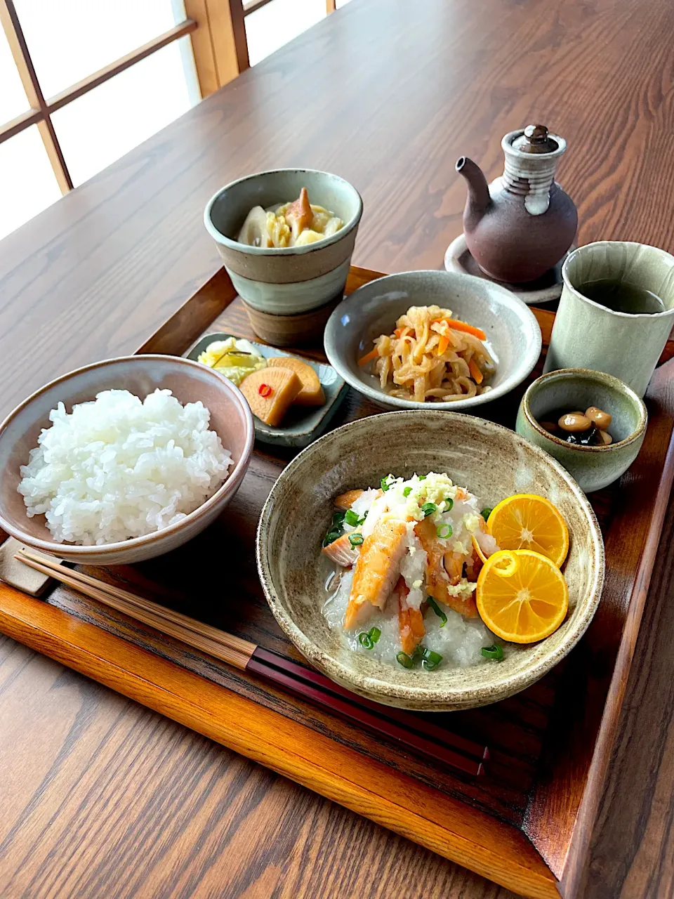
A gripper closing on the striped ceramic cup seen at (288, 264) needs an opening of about 80 millimetres.
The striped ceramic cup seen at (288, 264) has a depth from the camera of 506 millimetres.
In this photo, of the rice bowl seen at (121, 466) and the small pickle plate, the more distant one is the small pickle plate.
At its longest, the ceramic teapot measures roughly 96 millimetres.
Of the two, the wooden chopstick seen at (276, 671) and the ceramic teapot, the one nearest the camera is the wooden chopstick.
